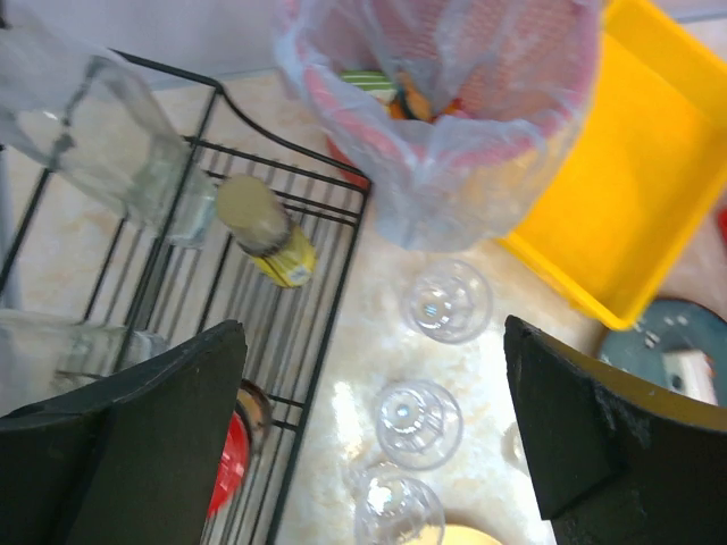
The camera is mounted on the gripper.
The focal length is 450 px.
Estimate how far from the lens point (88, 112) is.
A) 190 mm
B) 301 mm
A
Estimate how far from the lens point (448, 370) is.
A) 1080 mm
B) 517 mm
B
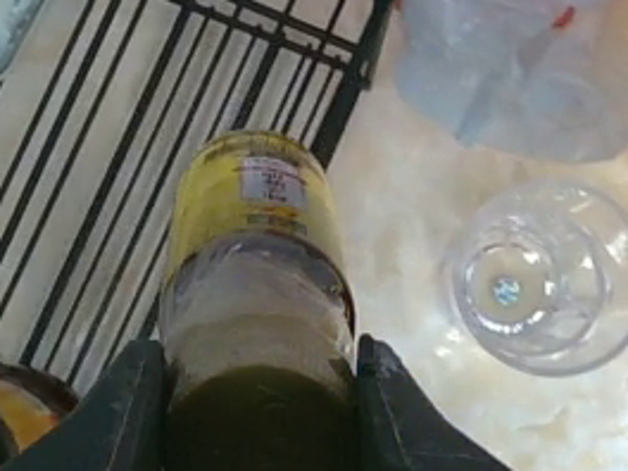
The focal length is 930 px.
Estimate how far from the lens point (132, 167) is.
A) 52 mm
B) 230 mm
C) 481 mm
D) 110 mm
C
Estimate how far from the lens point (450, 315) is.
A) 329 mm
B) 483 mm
B
